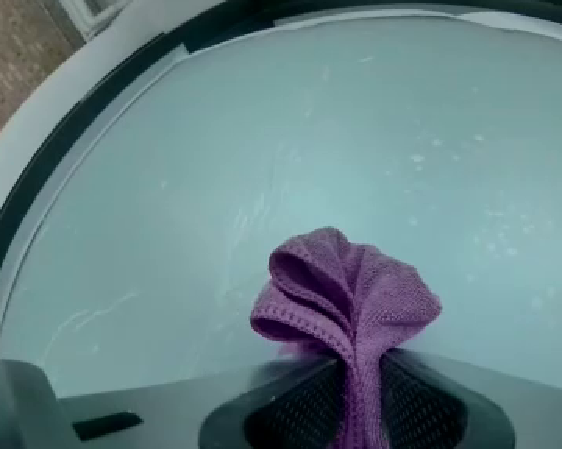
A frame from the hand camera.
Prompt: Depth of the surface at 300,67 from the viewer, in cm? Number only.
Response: 33.8

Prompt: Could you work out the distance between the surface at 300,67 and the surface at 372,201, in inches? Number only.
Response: 11.6

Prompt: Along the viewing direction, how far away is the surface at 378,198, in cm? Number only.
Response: 15.6

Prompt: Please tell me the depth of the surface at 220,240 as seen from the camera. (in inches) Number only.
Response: 7.9

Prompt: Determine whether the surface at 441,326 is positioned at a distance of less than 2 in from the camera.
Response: Nope.

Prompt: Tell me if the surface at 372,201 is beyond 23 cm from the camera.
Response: Nope.

